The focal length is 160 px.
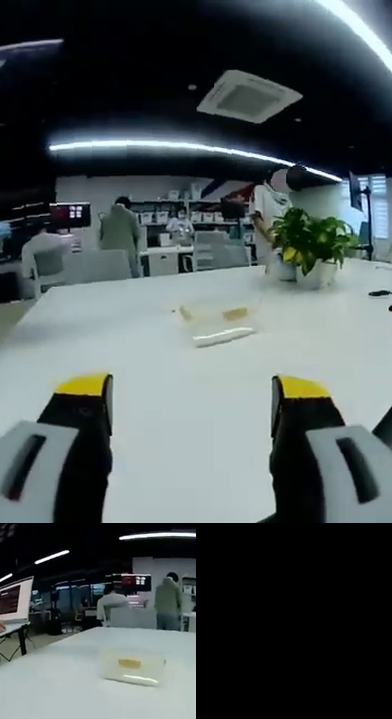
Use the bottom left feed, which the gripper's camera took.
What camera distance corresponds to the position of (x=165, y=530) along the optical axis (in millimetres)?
3576

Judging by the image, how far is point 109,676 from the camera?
44.8cm

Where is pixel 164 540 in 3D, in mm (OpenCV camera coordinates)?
(2161, -2851, 4710)

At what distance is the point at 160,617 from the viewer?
262.4cm

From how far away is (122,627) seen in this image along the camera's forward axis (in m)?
1.624

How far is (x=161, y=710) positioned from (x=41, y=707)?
0.270 metres

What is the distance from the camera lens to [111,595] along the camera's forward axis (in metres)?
2.669

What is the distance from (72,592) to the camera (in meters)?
5.727

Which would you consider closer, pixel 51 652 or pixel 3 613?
pixel 51 652

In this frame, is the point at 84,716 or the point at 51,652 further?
the point at 51,652

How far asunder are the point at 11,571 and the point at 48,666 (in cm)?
611.9

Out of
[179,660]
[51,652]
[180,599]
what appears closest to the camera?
[179,660]

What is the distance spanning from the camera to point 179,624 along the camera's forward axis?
260.5 cm

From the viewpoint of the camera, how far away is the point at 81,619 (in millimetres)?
5424

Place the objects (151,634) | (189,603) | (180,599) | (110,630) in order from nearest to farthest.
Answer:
(151,634) → (110,630) → (180,599) → (189,603)

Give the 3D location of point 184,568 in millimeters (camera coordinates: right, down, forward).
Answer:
(2952, -1996, 4992)

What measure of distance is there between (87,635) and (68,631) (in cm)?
434.2

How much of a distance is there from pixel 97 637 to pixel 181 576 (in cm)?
522.9

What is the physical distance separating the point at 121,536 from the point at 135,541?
1216 mm

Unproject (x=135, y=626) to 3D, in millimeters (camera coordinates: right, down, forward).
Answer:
(370, 47, 1579)

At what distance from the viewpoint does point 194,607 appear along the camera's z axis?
4.788 m

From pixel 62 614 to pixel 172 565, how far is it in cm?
427.2

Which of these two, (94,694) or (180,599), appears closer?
(94,694)
